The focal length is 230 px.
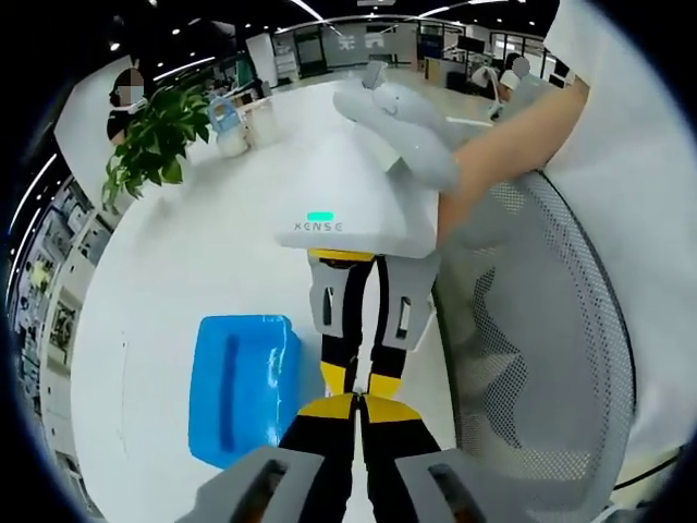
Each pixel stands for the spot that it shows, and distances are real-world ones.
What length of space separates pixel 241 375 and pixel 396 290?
0.221 metres

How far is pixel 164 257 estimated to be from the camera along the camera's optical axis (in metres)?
0.363

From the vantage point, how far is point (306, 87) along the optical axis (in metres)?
1.008

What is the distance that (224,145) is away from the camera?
0.492 m

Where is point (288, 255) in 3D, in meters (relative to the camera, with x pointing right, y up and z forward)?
(-0.106, 0.038, 0.321)

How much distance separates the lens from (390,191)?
0.071 meters

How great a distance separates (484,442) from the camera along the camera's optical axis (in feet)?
0.554

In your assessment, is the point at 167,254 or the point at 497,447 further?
the point at 167,254

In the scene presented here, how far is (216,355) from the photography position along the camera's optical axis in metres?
0.227

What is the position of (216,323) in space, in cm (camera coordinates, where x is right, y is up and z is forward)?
(-16.8, -4.8, 22.5)

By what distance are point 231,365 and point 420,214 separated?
0.275m

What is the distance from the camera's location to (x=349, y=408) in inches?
3.53

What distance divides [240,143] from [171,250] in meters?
0.366

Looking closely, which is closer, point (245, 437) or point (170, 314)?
point (245, 437)

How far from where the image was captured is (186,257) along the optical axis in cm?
35.0

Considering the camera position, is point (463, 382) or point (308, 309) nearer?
point (463, 382)

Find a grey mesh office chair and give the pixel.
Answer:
(546, 360)

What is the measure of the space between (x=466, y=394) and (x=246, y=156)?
0.734m
